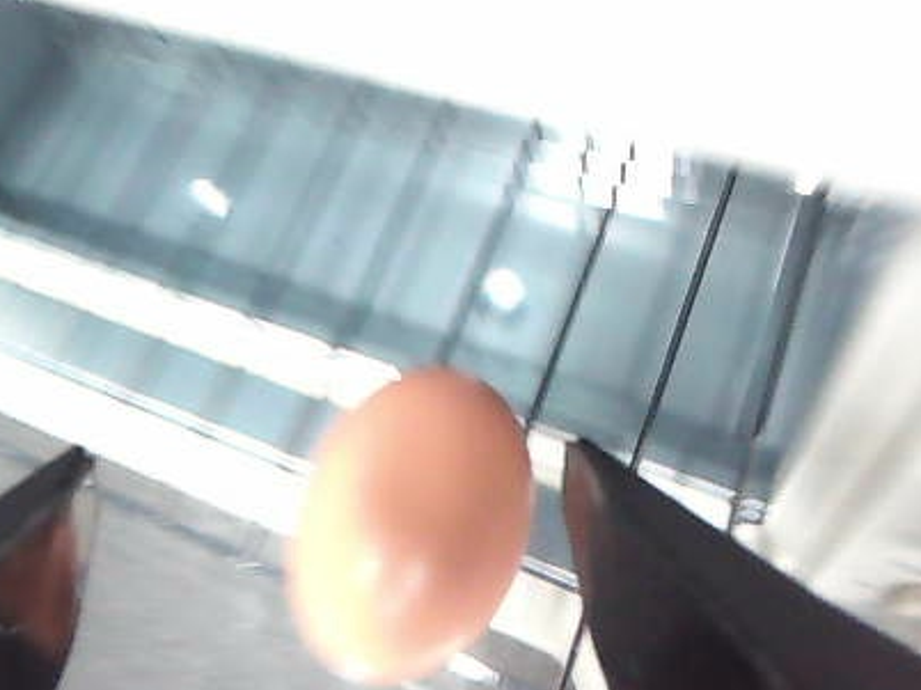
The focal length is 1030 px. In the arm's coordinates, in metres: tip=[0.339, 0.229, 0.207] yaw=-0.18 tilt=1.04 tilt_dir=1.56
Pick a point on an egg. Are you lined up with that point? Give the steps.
Egg: pixel (413, 519)
Spot straight below the gripper: (444, 653)
Offset right in the picture ~ -0.003 m
Offset up in the picture ~ 0.021 m
Picture right, in the arm's axes = (cos(yaw), sin(yaw)) = (cos(-0.18), sin(-0.18)) = (0.984, -0.179)
Picture up, in the arm's axes = (-sin(yaw), cos(yaw)) = (0.179, 0.984)
Move = offset right * picture right + offset up * picture up = -0.003 * (0.984, -0.179) + 0.021 * (0.179, 0.984) = (0.001, 0.021) m
Goal = tip + move = (0.339, 0.229) + (0.001, 0.021) = (0.340, 0.250) m
Length of the move = sqrt(0.001**2 + 0.021**2) = 0.021 m
Lined up (within 0.02 m)? 0.021 >= 0.02, so no
